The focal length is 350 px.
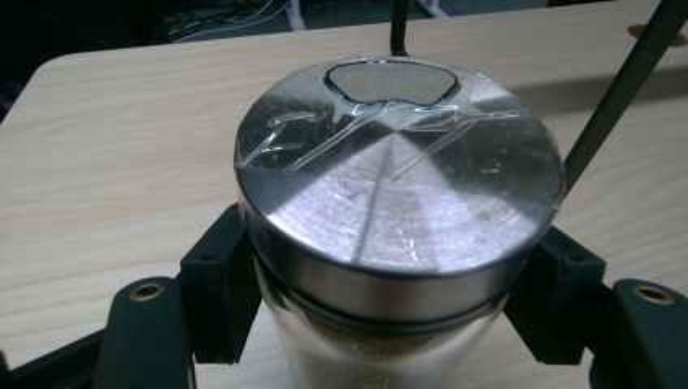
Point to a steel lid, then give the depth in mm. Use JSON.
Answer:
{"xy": [398, 201], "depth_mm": 60}

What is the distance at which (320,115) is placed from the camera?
7.4 centimetres

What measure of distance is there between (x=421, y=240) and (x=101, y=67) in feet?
1.14

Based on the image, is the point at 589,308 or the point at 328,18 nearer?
the point at 589,308

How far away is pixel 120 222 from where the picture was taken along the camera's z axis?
0.684ft

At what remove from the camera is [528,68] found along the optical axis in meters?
0.34

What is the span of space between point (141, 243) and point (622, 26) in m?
0.55

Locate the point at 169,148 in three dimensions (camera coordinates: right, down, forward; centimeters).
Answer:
(-12.2, -3.3, 24.4)

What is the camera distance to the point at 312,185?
6.2 cm

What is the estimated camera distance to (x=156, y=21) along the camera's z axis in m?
1.38

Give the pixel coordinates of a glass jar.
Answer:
[390,357]

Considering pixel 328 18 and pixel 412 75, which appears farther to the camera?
pixel 328 18

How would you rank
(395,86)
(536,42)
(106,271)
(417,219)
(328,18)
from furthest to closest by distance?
(328,18) → (536,42) → (106,271) → (395,86) → (417,219)

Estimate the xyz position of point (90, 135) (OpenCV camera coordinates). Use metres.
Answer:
(-0.182, -0.043, 0.250)

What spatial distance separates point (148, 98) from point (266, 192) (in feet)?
0.88

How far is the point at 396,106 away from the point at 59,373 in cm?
8.1

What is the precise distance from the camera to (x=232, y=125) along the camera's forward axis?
0.26 meters

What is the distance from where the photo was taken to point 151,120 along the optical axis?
0.854ft

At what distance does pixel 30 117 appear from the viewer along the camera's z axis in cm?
26.0
